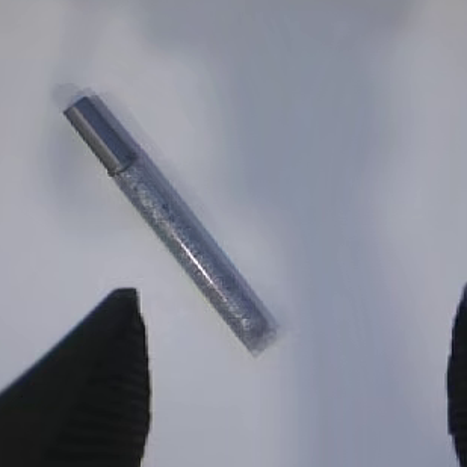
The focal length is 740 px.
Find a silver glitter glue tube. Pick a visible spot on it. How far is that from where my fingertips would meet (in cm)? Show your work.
Where the fingertips would meet: pixel (296, 307), depth ≈ 12.1 cm
Silver glitter glue tube: pixel (141, 180), depth ≈ 30.1 cm
Ahead = object depth - fingertip depth = 30.1 - 12.1 = 18.0 cm
Right of the fingertips ≈ -6.5 cm
Down from the fingertips ≈ -1.4 cm
Distance = sqrt(ahead^2 + right^2 + down^2) = sqrt(18.0^2 + (-6.5)^2 + (-1.4)^2) = 19.2 cm
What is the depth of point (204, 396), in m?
0.324
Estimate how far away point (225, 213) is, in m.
0.317
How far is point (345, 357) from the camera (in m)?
0.332
